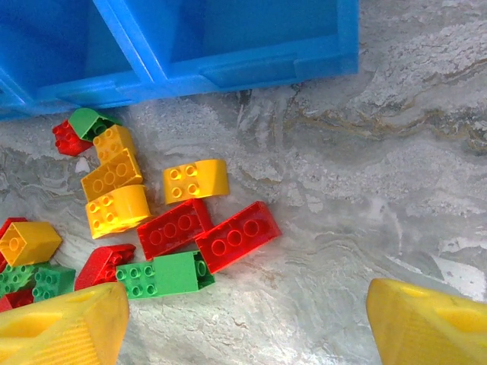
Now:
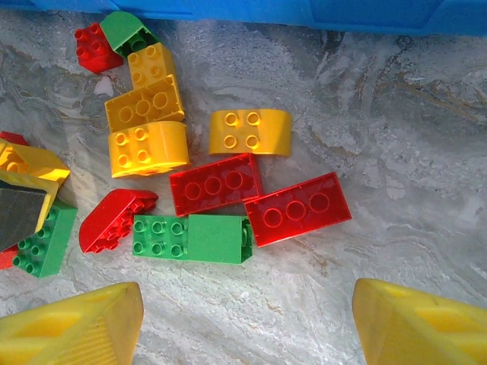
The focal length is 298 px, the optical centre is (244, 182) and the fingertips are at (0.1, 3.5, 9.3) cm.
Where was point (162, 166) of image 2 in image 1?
[129, 222]
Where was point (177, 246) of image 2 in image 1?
[151, 286]
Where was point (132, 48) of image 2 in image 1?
[96, 132]
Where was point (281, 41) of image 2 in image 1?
[206, 103]
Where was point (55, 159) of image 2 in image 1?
[50, 231]
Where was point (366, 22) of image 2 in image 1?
[255, 81]
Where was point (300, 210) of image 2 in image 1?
[239, 237]
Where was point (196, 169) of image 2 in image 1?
[155, 219]
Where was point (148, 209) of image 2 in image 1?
[128, 259]
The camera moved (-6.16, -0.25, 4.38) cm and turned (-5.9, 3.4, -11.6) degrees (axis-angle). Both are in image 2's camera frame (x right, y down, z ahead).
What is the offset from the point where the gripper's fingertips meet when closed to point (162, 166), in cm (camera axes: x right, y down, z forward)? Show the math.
In image 1: (129, 222)
Lens distortion: small
Corrected for the turn = (129, 222) rotated by (5.9, -3.4, 11.6) degrees = (106, 166)
Shift in x = 106 − 162 = -56 px
Pixels from centre = 106 − 244 = -138 px
Depth = (focal length × move right − pixels from centre × move ahead) ÷ shift = (298 × (-6.16) − (-138) × 4.38) ÷ (-56) = (-1835.68 − (-604.44)) ÷ (-56) = -1231.24 ÷ (-56) = 22.0 cm
Right of the camera = (x − centre x) × depth ÷ focal length = (162 − 244) × 22.0 ÷ 298 = -6.1 cm
Down from the camera = (y − centre y) × depth ÷ focal length = (166 − 182) × 22.0 ÷ 298 = -1.2 cm
From the fingertips = (right, down, depth) − fingertips = (-6.1, -1.2, 22.0) − (0.1, 3.5, 9.3) = (-6.2, -4.7, 12.7) cm
Between the fingers? no
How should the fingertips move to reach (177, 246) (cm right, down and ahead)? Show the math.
In image 1: (151, 286)
Lens distortion: small
Corrected for the turn = (151, 286) rotated by (5.9, -3.4, 11.6) degrees = (118, 233)
Shift in x = 118 − 177 = -59 px
Pixels from centre = 118 − 244 = -126 px
Depth = (focal length × move right − pixels from centre × move ahead) ÷ shift = (298 × (-6.16) − (-126) × 4.38) ÷ (-59) = (-1835.68 − (-551.88)) ÷ (-59) = -1283.8 ÷ (-59) = 21.8 cm
Right of the camera = (x − centre x) × depth ÷ focal length = (177 − 244) × 21.8 ÷ 298 = -4.9 cm
Down from the camera = (y − centre y) × depth ÷ focal length = (246 − 182) × 21.8 ÷ 298 = 4.7 cm
From the fingertips = (right, down, depth) − fingertips = (-4.9, 4.7, 21.8) − (0.1, 3.5, 9.3) = (-5.0, 1.2, 12.5) cm
Between the fingers? no
